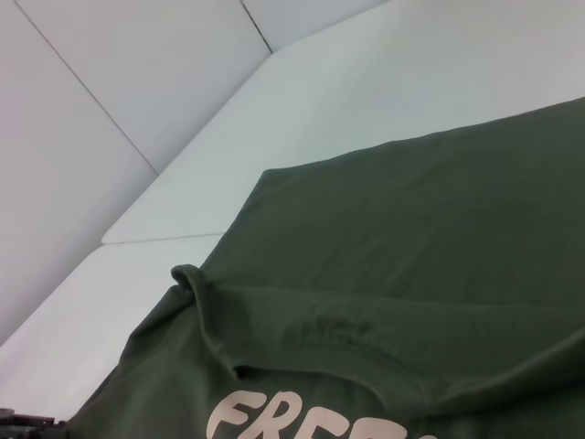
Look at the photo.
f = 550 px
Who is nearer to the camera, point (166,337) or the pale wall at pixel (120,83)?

point (166,337)

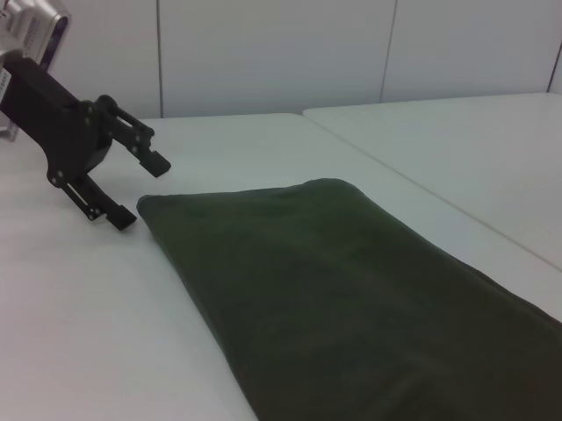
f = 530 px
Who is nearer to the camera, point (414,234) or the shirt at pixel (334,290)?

the shirt at pixel (334,290)

